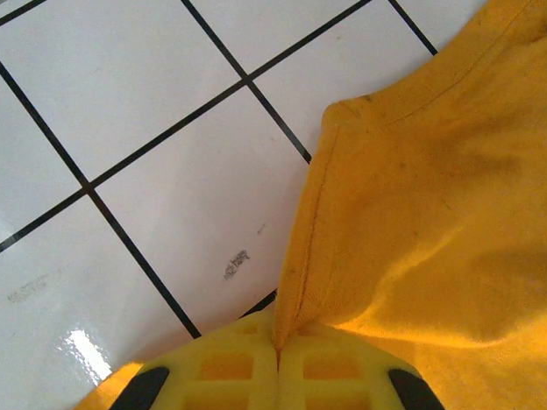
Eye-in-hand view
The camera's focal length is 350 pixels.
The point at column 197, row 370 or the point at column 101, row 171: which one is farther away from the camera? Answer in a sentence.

The point at column 101, row 171, it's more distant.

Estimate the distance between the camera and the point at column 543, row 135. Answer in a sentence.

Its depth is about 19.1 centimeters.

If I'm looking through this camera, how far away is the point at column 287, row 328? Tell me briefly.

8.1 centimeters.

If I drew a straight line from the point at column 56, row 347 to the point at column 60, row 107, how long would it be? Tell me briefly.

Estimated: 11.9 centimeters.

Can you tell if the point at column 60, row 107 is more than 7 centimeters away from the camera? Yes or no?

yes

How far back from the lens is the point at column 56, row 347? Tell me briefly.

16.2 centimeters, roughly.

